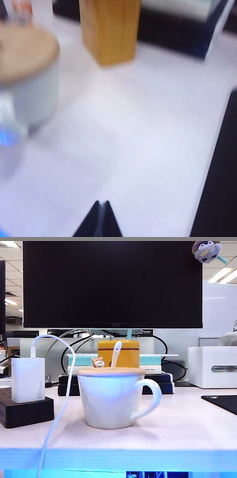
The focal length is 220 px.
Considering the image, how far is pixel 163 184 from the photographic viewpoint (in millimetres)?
207

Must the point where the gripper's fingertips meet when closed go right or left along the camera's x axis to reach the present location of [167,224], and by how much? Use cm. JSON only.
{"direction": "right", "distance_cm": 4.7}

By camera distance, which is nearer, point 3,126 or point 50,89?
point 3,126

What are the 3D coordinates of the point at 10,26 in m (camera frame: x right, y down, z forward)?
(-0.115, -0.098, 0.243)

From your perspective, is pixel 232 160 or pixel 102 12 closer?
pixel 232 160

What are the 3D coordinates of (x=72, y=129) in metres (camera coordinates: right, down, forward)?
(-0.051, 0.012, 0.251)

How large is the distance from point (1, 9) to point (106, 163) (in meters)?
0.361

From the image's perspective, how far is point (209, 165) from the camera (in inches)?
8.80

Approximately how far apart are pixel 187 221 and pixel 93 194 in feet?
0.269

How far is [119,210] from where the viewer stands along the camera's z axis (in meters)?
0.189

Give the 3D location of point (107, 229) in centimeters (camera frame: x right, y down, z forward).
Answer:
(-0.4, 3.9, 7.9)

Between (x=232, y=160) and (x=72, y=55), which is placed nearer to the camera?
(x=232, y=160)

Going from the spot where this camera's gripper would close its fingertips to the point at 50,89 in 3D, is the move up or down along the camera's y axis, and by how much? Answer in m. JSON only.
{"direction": "up", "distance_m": 0.065}

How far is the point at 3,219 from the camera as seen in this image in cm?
18.2

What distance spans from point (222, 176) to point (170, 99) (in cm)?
11.8

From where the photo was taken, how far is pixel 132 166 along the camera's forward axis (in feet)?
0.721

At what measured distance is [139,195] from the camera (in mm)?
199

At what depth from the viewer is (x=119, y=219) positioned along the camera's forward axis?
0.603 ft

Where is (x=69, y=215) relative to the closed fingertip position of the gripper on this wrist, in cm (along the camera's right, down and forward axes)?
(-3.3, 4.2, 8.9)

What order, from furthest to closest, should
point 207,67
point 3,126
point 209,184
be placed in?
point 207,67
point 209,184
point 3,126

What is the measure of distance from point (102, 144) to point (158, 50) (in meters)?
0.220

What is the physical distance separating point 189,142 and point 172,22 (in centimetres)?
20.6

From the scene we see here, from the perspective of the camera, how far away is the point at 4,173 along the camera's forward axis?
211mm

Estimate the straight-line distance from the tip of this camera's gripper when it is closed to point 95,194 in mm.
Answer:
107

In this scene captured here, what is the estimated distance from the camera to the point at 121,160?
224 mm

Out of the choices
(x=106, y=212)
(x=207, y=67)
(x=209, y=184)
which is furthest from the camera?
(x=207, y=67)

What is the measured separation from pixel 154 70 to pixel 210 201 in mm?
205
